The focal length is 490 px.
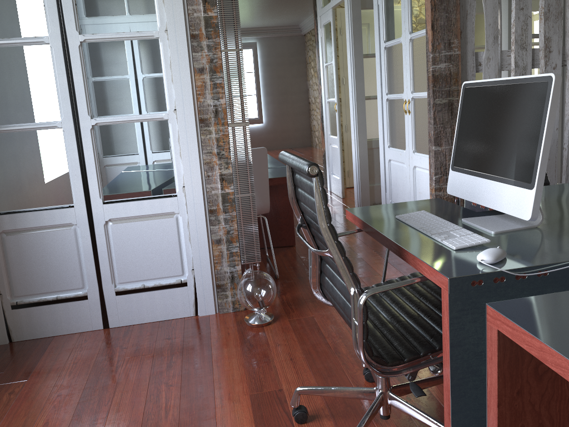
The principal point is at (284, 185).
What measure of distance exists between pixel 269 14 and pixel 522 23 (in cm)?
800

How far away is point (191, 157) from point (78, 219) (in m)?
0.70

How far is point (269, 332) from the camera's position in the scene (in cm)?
261

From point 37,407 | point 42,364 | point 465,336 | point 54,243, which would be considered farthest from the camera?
point 54,243

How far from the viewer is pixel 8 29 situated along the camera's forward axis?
249 cm

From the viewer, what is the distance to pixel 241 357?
2.37 metres

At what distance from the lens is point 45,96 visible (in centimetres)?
257

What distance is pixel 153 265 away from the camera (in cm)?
280

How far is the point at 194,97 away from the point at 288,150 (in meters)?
9.32

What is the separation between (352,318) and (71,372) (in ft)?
5.30

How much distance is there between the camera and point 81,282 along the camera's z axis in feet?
9.01

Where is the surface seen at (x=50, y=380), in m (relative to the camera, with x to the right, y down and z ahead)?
(-1.09, 0.91, 2.30)

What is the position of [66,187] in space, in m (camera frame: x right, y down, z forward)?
(-1.18, 0.01, 2.66)

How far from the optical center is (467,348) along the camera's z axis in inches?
49.8

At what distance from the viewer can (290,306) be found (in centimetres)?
292

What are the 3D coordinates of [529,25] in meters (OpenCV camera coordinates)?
(1.44, -0.94, 2.89)

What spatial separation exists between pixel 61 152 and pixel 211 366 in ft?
4.48

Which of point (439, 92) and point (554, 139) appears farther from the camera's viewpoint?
point (554, 139)

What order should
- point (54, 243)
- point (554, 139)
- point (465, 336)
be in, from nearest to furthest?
1. point (465, 336)
2. point (54, 243)
3. point (554, 139)

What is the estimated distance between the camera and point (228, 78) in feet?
8.75

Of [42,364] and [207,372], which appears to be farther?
[42,364]

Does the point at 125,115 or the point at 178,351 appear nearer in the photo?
the point at 178,351

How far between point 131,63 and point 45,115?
52 centimetres
